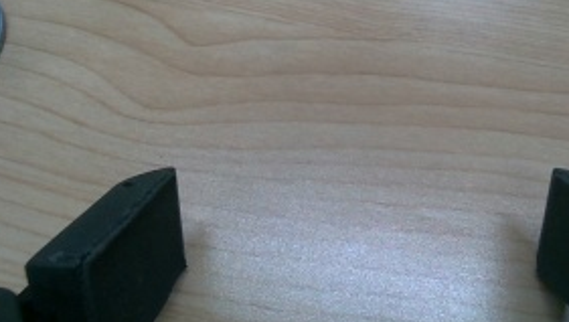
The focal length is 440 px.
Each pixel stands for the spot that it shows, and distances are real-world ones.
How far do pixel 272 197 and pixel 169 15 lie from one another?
73mm

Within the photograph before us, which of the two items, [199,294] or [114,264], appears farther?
[199,294]

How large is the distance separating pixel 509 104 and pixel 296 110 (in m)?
0.060

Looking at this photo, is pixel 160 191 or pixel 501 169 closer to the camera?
pixel 160 191

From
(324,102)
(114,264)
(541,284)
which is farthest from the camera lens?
(324,102)

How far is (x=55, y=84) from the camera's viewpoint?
0.133 metres

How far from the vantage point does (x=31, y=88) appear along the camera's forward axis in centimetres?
13.3

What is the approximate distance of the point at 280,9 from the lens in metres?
0.142

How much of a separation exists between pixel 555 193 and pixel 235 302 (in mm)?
70

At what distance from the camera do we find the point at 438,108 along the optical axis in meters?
0.120

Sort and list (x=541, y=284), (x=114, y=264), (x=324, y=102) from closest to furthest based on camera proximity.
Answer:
(x=114, y=264), (x=541, y=284), (x=324, y=102)

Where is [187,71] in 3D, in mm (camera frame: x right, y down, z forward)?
(-28, -26, 132)

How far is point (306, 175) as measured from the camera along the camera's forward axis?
113 mm

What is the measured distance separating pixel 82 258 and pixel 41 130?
79 mm

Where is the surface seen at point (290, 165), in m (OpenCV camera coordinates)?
(0.002, 0.001, 0.115)

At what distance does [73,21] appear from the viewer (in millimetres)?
145

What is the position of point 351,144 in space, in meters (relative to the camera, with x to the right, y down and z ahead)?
(0.018, -0.004, 0.116)

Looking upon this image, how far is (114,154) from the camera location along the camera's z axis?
0.395 feet

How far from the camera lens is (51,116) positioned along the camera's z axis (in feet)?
0.420

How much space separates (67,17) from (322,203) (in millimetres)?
104

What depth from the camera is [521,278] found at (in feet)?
0.316

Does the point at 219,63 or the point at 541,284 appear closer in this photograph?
the point at 541,284

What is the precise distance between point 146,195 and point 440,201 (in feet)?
0.226
